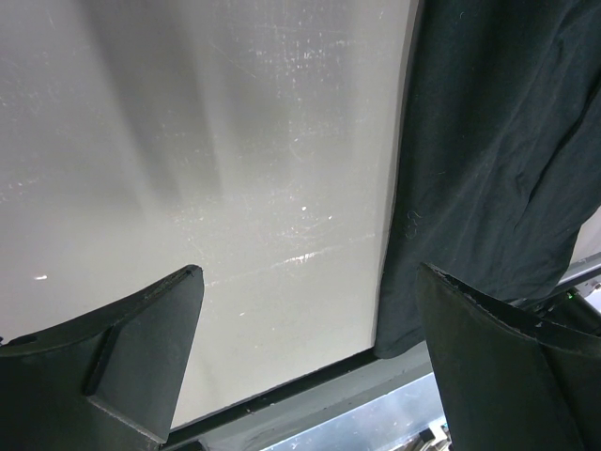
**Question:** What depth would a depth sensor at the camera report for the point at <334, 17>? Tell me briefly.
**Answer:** Looks like 14.0 centimeters.

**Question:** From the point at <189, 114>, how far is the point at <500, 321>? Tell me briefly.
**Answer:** 12.7 centimeters

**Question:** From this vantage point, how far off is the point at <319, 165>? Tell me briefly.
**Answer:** Close to 18.8 centimeters.

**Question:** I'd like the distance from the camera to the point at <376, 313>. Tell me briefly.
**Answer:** Somewhere near 33.5 centimeters.

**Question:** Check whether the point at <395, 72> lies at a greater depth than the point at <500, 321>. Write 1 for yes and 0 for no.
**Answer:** 1

